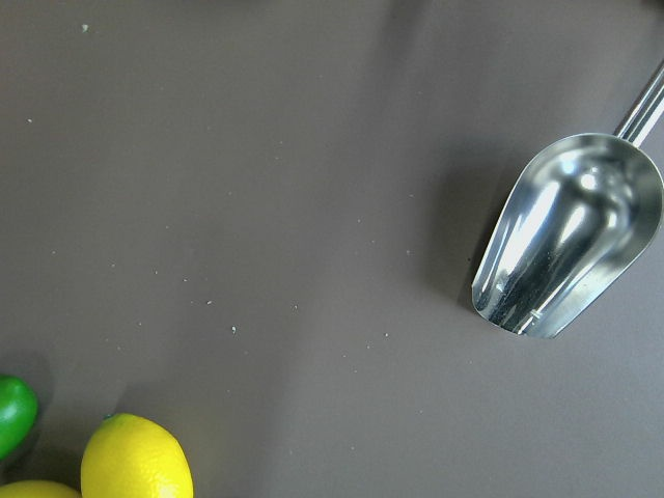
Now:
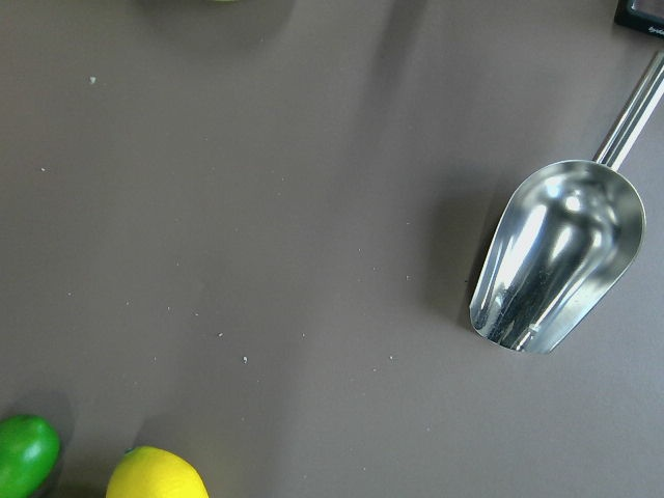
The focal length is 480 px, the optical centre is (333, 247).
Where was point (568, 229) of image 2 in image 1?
[580, 209]
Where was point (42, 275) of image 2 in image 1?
[25, 231]
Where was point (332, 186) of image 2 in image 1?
[333, 152]
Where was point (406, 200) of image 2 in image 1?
[410, 171]
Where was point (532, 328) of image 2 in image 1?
[534, 314]
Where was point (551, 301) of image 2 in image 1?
[558, 284]
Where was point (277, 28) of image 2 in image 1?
out of view
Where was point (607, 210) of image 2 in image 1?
[625, 189]
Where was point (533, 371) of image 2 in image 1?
[535, 357]
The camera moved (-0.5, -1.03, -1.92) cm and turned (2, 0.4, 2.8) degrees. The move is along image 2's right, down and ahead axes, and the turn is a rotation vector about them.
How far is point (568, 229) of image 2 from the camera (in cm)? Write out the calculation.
In image 1: (580, 209)
Lens distortion: small
Without the rotation = (580, 209) rotated by (-2, -0.4, -2.8) degrees = (573, 214)
Shift in y = 214 − 229 = -15 px
Pixels from centre = 214 − 247 = -33 px
Depth = (focal length × move down − pixels from centre × move ahead) / shift = (480 × (-1.03) − (-33) × (-1.92)) / (-15) = (-494.4 − 63.36) / (-15) = -557.76 / (-15) = 37.2 cm
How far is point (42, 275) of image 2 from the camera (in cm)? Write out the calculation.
In image 1: (25, 231)
Lens distortion: small
Without the rotation = (25, 231) rotated by (-2, -0.4, -2.8) degrees = (20, 263)
Shift in x = 20 − 42 = -22 px
Pixels from centre = 20 − 333 = -313 px
Depth = (focal length × move right − pixels from centre × move ahead) / shift = (480 × (-0.5) − (-313) × (-1.92)) / (-22) = (-240 − 600.96) / (-22) = -840.96 / (-22) = 38.2 cm
